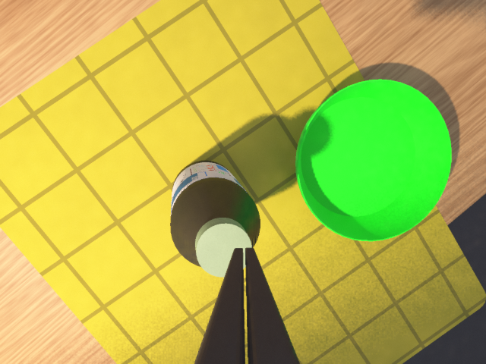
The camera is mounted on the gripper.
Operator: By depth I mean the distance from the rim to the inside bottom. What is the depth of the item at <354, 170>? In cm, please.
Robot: 4
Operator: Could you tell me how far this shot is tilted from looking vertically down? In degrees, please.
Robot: 13
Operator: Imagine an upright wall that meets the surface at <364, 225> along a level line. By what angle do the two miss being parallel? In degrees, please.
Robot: 24
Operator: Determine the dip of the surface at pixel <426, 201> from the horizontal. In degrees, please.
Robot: 76
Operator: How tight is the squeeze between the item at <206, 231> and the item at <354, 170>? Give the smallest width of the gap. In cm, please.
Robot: 5
